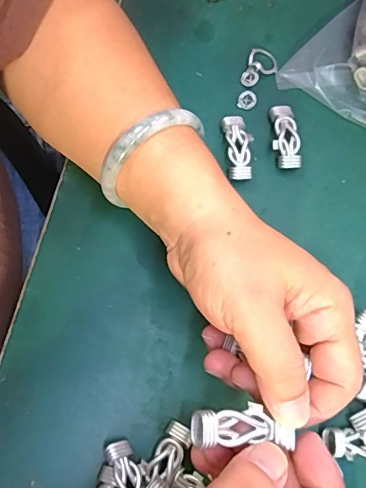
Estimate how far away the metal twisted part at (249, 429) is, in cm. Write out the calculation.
Edges: (190, 426), (294, 429)
Actual span ≈ 4.4 cm
Span in the image = √((294 - 190)² + (429 - 426)²) = 104 px
Focal length ≈ 460 px
Depth = focal length × actual span / span in the image = 460 × 4.4 / 104 = 19.5 cm
